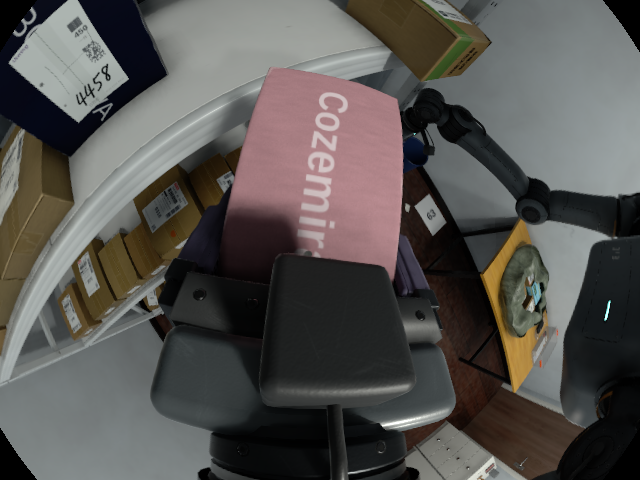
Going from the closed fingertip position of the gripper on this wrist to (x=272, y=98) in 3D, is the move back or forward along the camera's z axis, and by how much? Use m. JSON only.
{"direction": "back", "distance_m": 0.053}

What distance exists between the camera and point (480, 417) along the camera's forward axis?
163.0 centimetres

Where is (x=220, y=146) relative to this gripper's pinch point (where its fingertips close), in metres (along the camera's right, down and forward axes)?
(-0.324, -0.293, 0.495)

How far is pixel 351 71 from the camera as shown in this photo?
0.243 m

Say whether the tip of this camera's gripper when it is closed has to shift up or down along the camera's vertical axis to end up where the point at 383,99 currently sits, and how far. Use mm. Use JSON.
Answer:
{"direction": "up", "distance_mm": 68}

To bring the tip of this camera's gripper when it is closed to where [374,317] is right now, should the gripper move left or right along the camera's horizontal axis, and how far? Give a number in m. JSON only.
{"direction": "right", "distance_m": 0.020}

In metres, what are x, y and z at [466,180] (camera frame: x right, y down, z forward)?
(1.065, -0.433, 1.345)

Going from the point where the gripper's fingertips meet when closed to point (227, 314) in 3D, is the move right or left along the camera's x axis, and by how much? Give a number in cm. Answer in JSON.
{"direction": "left", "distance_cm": 2.0}

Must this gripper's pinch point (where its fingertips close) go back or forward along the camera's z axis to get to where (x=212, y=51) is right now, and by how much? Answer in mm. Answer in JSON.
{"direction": "forward", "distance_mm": 28}

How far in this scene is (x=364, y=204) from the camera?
0.107 m

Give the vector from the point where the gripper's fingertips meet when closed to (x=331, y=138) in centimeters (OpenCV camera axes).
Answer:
(1.4, -3.2, -5.0)

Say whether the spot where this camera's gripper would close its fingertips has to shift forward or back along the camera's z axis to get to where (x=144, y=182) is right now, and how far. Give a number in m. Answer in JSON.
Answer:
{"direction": "forward", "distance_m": 0.039}

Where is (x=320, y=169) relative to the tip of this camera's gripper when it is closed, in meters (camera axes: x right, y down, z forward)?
(0.009, -0.014, -0.052)

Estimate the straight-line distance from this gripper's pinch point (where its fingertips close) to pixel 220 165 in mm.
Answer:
551

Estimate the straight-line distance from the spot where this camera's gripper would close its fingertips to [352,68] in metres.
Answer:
0.231

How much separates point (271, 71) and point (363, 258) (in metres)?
0.120

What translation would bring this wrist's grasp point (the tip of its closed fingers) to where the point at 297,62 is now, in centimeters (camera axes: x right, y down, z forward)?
(-1.8, -18.5, 4.4)

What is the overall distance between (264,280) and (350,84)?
4.81 inches

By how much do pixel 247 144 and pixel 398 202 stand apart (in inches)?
3.25

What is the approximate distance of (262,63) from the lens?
0.635 feet
